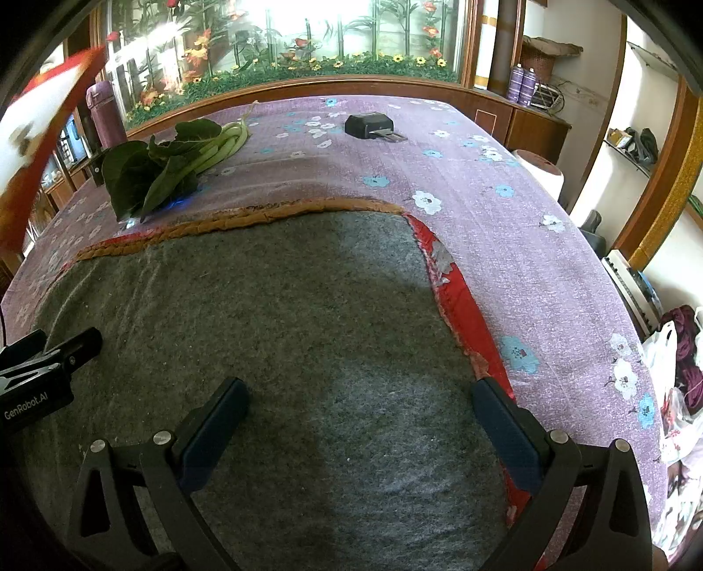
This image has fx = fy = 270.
pixel (369, 319) distance from viewpoint: 132 mm
viewer distance to pixel (135, 257): 158 mm
farther one between pixel (383, 520) and pixel (182, 301): pixel (182, 301)
farther from viewpoint pixel (380, 147) vs pixel (207, 392): pixel (380, 147)
pixel (574, 368) depth from viewpoint: 114 mm
est. distance pixel (380, 147) to pixel (182, 301): 257 mm
